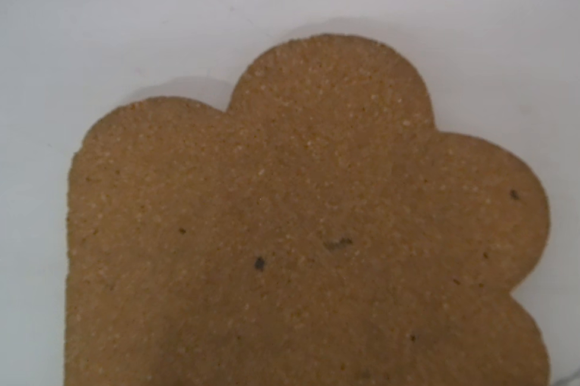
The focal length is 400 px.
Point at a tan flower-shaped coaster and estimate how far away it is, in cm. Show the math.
Pixel: (303, 259)
Endpoints: (66, 291), (510, 293)
Apparent size = √((510 - 66)² + (293 - 291)²) = 444 px
Real size ≈ 11.1 cm
Depth = focal length × real size / apparent size = 400 × 11.1 / 444 = 10.0 cm
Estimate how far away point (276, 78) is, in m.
0.099
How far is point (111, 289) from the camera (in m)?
0.099
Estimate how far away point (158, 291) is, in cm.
9.8
